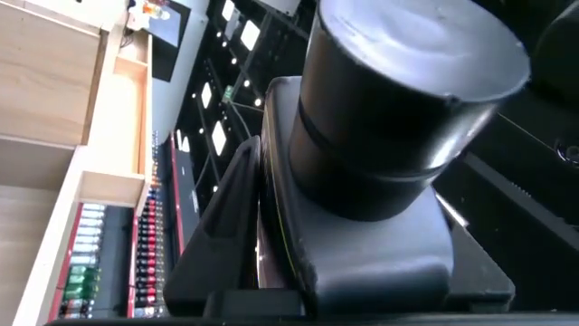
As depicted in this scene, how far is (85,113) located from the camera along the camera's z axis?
75.3 centimetres

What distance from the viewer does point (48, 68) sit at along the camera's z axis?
0.675 m

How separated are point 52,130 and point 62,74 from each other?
0.151 m

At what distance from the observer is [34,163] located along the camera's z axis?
75.2 centimetres

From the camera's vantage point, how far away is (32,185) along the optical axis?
77.5cm

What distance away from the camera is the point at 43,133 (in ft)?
2.419

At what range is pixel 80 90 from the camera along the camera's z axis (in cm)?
72.3

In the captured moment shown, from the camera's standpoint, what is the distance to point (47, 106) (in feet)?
2.332

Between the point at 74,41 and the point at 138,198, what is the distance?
0.407m

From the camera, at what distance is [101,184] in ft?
2.555

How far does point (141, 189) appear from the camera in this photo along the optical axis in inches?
30.69

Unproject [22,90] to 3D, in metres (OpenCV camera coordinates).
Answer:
(-0.617, -0.167, 0.676)

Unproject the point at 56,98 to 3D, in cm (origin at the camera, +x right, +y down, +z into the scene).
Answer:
(-56.5, -15.6, 71.1)

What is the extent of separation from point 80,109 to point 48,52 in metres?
0.142

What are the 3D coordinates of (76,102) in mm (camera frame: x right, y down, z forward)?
(-533, -149, 734)
